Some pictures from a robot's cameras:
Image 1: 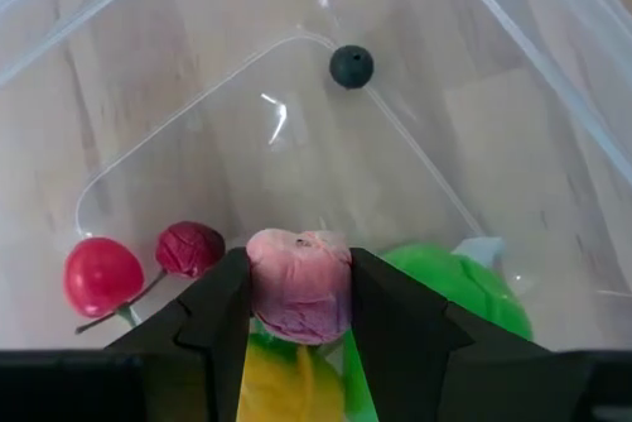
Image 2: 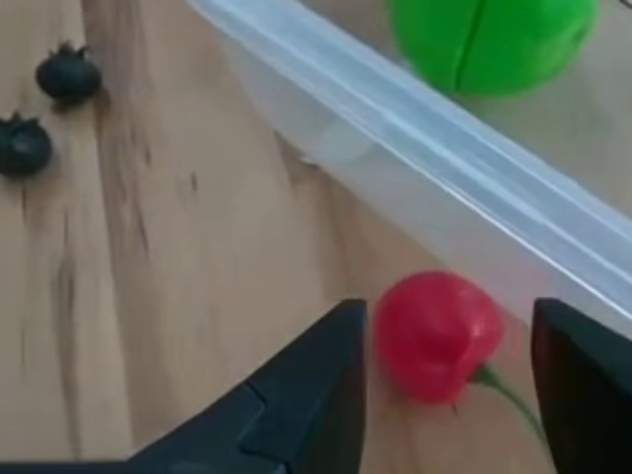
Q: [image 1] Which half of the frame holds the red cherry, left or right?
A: left
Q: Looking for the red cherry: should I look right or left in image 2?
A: right
